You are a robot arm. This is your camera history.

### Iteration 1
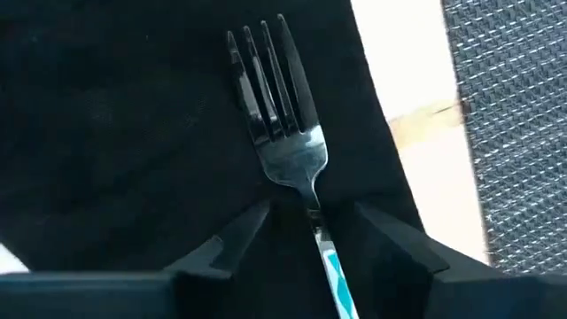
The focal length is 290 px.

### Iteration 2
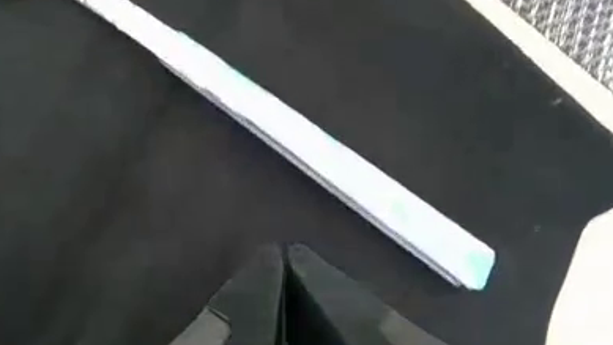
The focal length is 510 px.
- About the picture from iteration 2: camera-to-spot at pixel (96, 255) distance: 97 mm
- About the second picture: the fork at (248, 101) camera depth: 115 mm
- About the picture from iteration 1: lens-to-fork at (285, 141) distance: 97 mm
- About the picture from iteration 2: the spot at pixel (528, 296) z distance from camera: 164 mm
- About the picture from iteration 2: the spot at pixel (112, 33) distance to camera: 101 mm
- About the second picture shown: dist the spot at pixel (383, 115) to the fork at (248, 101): 38 mm
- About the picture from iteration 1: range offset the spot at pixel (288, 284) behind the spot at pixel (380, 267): 31 mm
